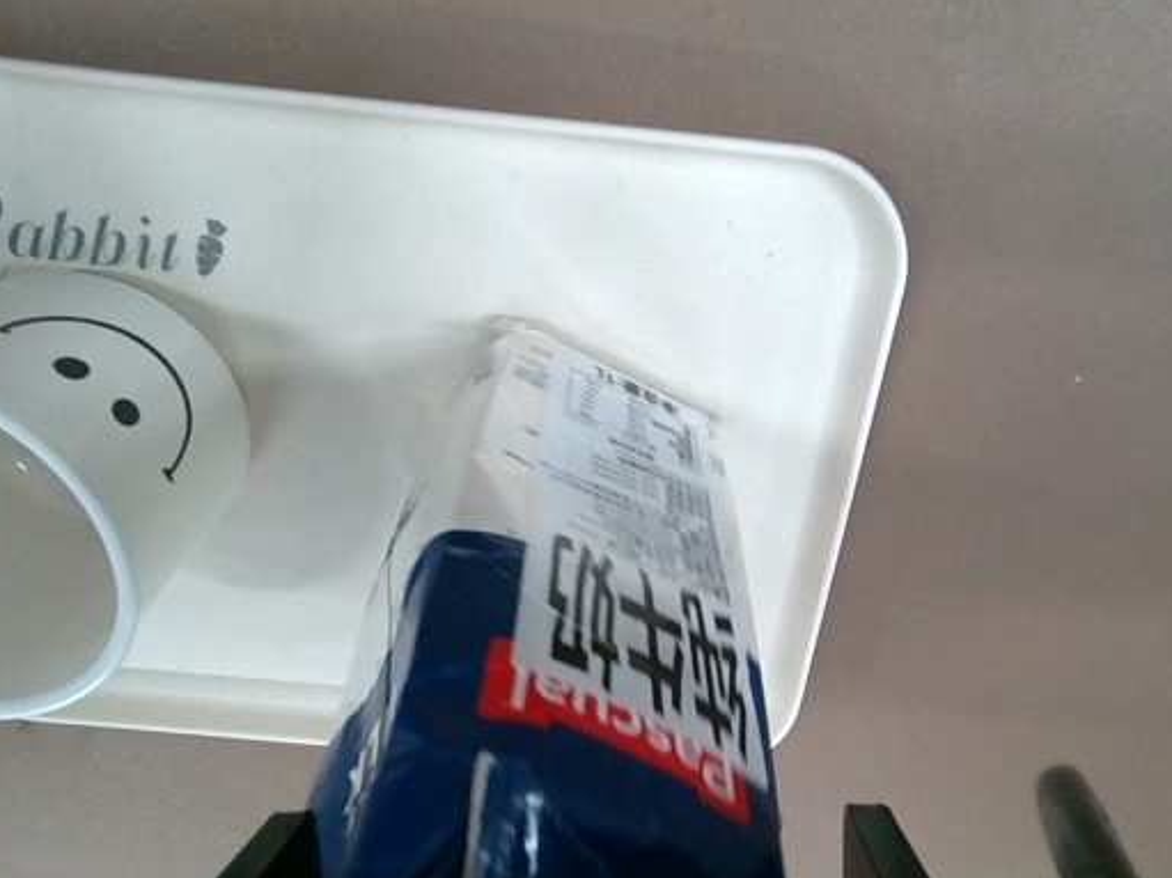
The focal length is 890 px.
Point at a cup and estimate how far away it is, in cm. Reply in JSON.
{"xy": [72, 416], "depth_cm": 19.5}
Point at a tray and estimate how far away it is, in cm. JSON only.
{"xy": [347, 241], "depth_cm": 24.7}
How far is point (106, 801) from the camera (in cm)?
35.1
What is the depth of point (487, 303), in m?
0.256
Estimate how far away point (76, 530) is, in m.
0.260
